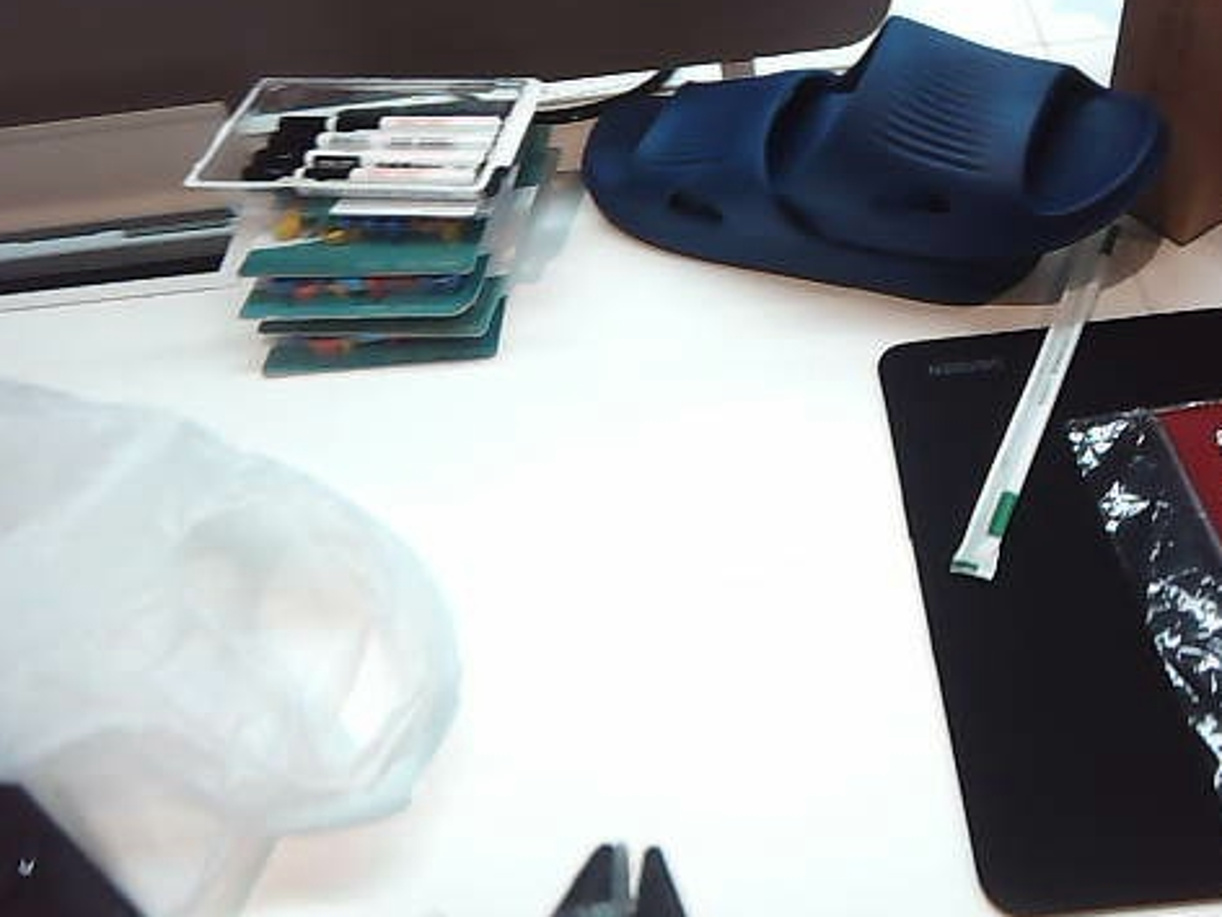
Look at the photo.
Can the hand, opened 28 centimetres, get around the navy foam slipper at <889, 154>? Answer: Yep.
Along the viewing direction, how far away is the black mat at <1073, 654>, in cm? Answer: 47.3
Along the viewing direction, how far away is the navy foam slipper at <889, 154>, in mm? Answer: 570
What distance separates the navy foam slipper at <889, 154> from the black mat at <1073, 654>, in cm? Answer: 25.0
